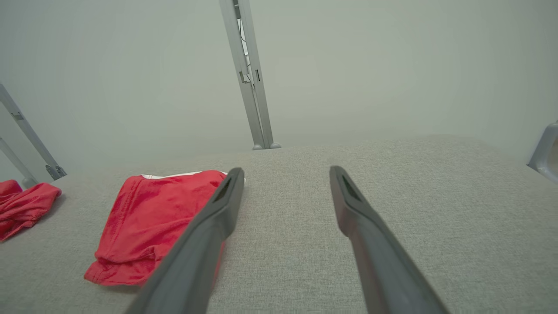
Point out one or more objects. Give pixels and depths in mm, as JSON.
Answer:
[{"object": "folded garment", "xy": [148, 217], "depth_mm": 259}]

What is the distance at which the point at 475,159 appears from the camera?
35.1 cm

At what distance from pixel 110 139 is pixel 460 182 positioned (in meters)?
1.11

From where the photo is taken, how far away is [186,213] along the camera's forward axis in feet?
0.85

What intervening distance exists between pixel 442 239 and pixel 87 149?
4.001 feet

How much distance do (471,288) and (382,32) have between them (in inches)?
24.19

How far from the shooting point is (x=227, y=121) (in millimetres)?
769

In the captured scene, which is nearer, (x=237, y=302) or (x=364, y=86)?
(x=237, y=302)

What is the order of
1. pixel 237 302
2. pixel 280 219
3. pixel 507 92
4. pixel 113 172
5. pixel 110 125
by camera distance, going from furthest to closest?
pixel 110 125 → pixel 507 92 → pixel 113 172 → pixel 280 219 → pixel 237 302

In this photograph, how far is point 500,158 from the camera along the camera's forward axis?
346 millimetres

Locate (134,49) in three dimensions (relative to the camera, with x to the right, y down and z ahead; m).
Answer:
(-0.458, -0.345, 0.676)

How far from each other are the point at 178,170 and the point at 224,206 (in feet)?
1.37

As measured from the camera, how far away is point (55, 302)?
0.23 m

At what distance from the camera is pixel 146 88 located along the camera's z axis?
0.74 meters

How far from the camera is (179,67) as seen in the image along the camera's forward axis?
69.0 cm

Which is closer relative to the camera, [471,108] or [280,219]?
[280,219]

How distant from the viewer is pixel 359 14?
56.4cm

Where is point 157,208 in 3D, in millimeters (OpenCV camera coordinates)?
(-150, 64, 267)
